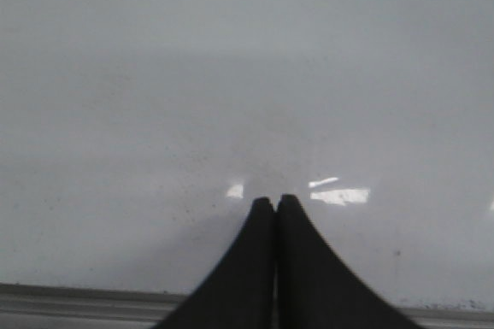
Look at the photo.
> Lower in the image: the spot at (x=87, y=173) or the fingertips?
In the image, the fingertips appear lower than the spot at (x=87, y=173).
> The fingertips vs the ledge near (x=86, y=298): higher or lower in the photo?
The fingertips are higher in the photo.
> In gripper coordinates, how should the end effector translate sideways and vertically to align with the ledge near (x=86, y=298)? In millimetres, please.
Go 62 millimetres left and 33 millimetres down.
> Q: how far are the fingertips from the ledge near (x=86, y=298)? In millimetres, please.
My estimate: 71 millimetres.
